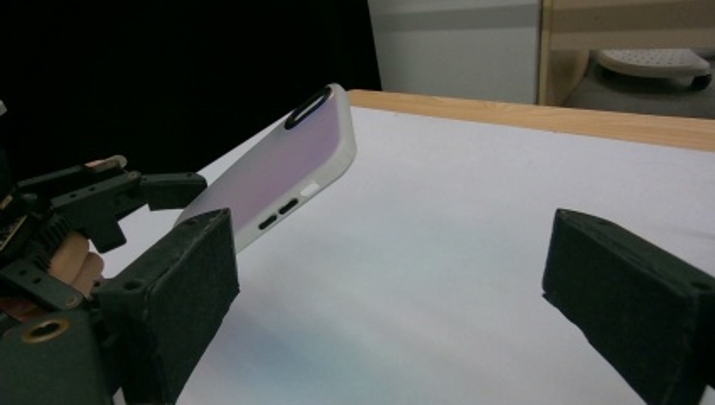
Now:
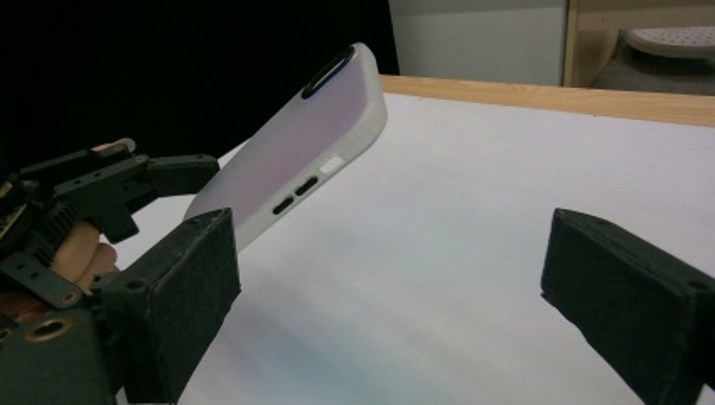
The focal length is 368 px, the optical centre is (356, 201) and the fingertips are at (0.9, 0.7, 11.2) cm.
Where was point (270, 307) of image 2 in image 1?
[260, 313]
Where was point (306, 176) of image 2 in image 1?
[288, 198]
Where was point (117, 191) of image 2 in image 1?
[109, 204]
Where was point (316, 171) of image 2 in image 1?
[296, 194]
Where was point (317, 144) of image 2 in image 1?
[297, 171]
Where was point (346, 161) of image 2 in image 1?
[322, 186]
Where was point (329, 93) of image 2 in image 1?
[308, 127]
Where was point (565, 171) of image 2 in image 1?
[527, 184]
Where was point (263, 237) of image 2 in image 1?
[252, 247]
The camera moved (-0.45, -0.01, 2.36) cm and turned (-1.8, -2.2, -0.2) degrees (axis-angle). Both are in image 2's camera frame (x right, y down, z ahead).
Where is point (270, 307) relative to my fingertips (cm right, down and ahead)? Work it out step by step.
Match in image 1: (260, 313)
Lens distortion: small
With the camera's turn undone = (260, 313) rotated by (1.8, 2.2, 0.2) degrees = (275, 299)
Disparity in y = 299 − 307 = -8 px, too small to triangulate
Estimated depth ≈ 28.5 cm
Right of the camera = (x − centre x) × depth ÷ focal length = (270 − 356) × 28.5 ÷ 368 = -6.7 cm
Down from the camera = (y − centre y) × depth ÷ focal length = (307 − 201) × 28.5 ÷ 368 = 8.2 cm
From the fingertips = (right, down, depth) − fingertips = (-6.7, 8.2, 28.5) − (0.9, 0.7, 11.2) = (-7.6, 7.5, 17.3) cm
If I closed now, would that point be between the fingertips? no
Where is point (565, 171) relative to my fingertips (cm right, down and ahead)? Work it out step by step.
Match in image 1: (527, 184)
Lens distortion: small
With the camera's turn undone = (527, 184) rotated by (1.8, 2.2, 0.2) degrees = (545, 173)
Disparity in x = 545 − 565 = -20 px
Pixels from centre = 545 − 356 = 189 px
Depth = (focal length × move right − pixels from centre × move ahead) ÷ disparity = (368 × (-0.45) − 189 × 2.36) ÷ (-20) = (-165.6 − 446.04) ÷ (-20) = -611.64 ÷ (-20) = 30.6 cm
Right of the camera ≈ 17.6 cm
Down from the camera ≈ -2.5 cm
From the fingertips = (right, down, depth) − fingertips = (17.6, -2.5, 30.6) − (0.9, 0.7, 11.2) = (16.7, -3.2, 19.4) cm
If I closed now, would that point be between the fingertips? no
